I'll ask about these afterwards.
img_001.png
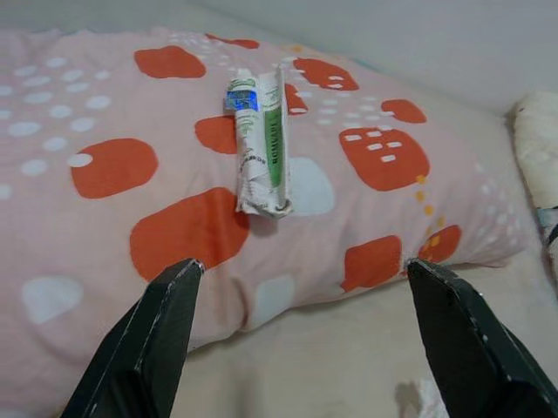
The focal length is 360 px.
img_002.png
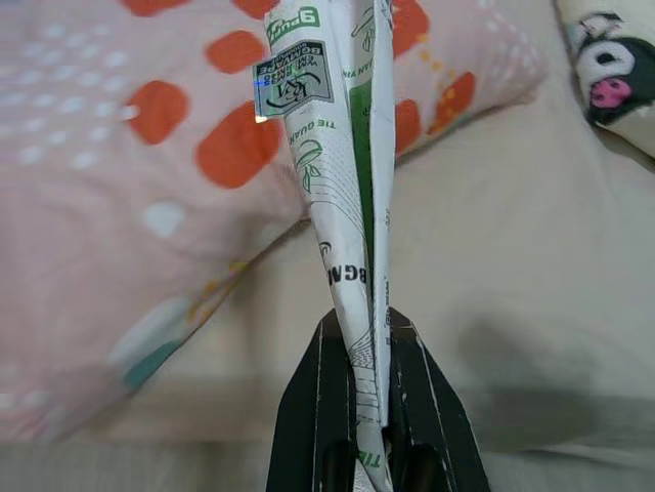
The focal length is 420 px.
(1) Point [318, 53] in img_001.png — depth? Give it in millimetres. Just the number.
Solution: 432
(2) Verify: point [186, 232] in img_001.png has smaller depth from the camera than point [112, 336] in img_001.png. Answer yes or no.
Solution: no
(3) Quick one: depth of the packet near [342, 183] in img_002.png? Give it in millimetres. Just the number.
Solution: 91
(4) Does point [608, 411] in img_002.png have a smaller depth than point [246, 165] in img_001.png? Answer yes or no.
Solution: no
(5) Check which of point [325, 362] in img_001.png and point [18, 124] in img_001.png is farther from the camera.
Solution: point [325, 362] in img_001.png
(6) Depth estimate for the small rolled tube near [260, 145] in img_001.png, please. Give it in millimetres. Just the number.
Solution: 249
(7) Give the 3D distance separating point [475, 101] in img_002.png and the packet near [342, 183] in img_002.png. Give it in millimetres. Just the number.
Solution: 409
